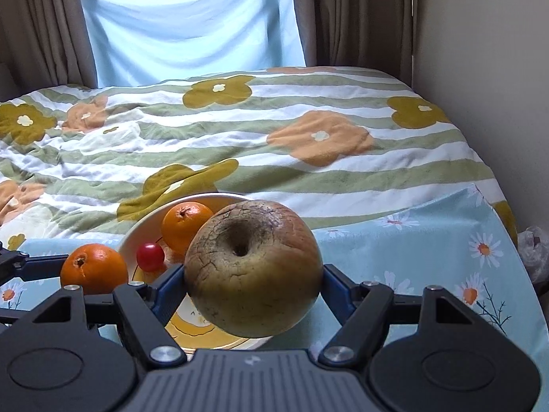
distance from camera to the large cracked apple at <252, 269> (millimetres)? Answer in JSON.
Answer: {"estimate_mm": 112}
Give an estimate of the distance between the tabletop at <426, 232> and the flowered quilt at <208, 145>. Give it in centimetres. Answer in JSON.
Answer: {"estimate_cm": 63.5}
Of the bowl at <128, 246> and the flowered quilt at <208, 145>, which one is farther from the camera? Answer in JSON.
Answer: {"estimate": "flowered quilt"}
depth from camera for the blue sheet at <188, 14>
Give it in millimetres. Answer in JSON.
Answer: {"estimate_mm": 1244}
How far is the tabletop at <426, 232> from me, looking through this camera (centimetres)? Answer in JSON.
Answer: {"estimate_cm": 30.9}
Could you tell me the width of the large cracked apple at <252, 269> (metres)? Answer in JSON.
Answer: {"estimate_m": 0.060}
